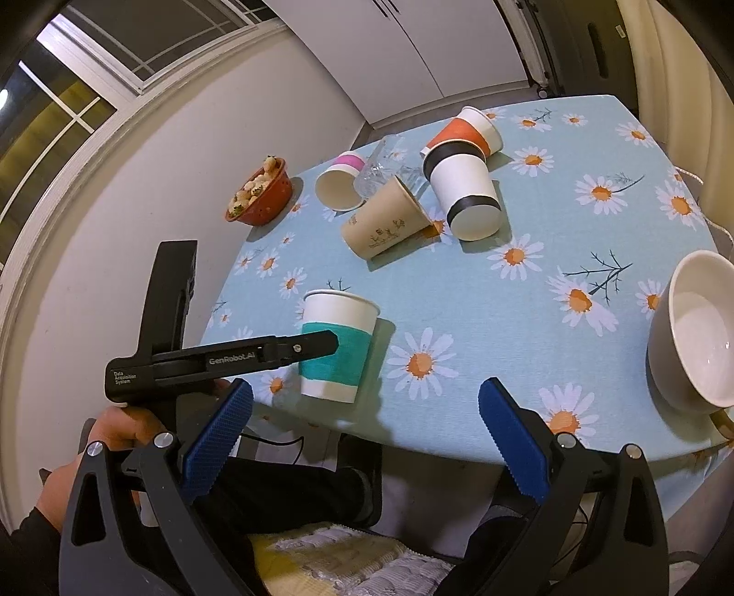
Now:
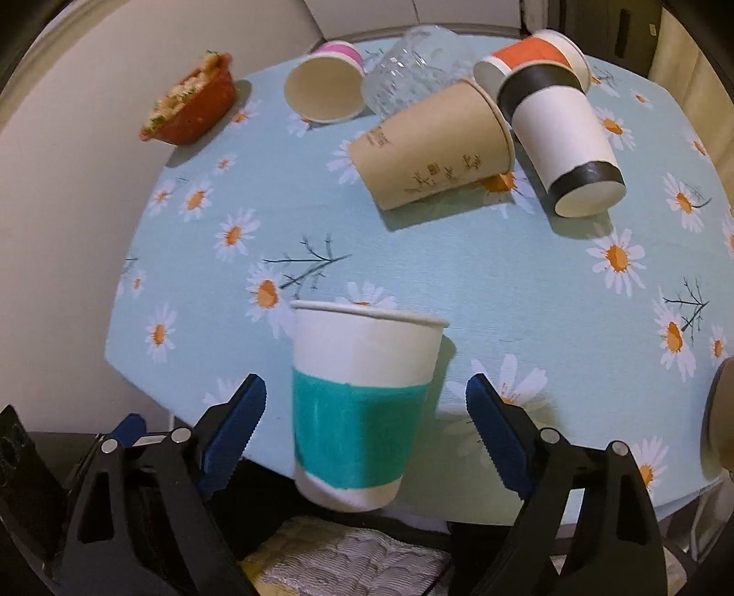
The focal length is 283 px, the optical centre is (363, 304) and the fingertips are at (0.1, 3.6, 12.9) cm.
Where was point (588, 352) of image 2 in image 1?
[485, 320]
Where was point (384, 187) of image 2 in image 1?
[358, 246]
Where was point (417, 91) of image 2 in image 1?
[378, 186]
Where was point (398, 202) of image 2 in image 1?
[371, 254]
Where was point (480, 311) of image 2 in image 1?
[412, 306]
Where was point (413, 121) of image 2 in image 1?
[367, 208]
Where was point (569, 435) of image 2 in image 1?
[472, 377]
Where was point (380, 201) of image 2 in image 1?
[360, 254]
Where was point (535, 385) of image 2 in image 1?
[444, 344]
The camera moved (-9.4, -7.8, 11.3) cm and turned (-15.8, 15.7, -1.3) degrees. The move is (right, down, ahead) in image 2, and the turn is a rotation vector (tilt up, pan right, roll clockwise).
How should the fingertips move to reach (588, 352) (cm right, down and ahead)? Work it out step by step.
In image 1: (485, 320)
Lens distortion: too large to triangulate
Depth by eye ≈ 12.6 cm
Right of the camera ≈ 13.3 cm
Down from the camera ≈ 2.8 cm
Offset = (right, down, depth) - fingertips = (13.3, 2.8, 12.6) - (0.1, 3.6, 12.9) = (13.2, -0.8, -0.3) cm
If I closed now, would that point be between the fingertips? no
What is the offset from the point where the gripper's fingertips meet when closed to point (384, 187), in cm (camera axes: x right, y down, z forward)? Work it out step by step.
In image 1: (358, 246)
Lens distortion: small
With the camera's turn undone = (358, 246) rotated by (15.8, -15.7, 1.3) degrees = (275, 151)
Disparity in x = 275 - 384 = -109 px
Pixels from centre = 275 - 363 = -88 px
Depth = (focal length * move right - pixels from centre * move ahead) / disparity = (283 * (-9.4) - (-88) * 11.3) / (-109) = (-2660.2 - (-994.4)) / (-109) = -1665.8 / (-109) = 15.3 cm
Right of the camera ≈ 1.2 cm
Down from the camera ≈ -6.8 cm
Offset = (right, down, depth) - fingertips = (1.2, -6.8, 15.3) - (0.1, 3.6, 12.9) = (1.1, -10.4, 2.4) cm
If I closed now, would that point be between the fingertips? no
